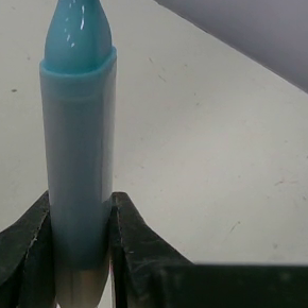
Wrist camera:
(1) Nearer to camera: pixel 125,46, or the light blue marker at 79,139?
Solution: light blue marker at 79,139
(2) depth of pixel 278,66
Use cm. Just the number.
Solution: 80
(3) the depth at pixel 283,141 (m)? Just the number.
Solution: 0.64
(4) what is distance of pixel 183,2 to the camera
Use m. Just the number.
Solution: 0.84
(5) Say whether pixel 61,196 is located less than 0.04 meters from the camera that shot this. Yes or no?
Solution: No
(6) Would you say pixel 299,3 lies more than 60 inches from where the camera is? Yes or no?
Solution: No
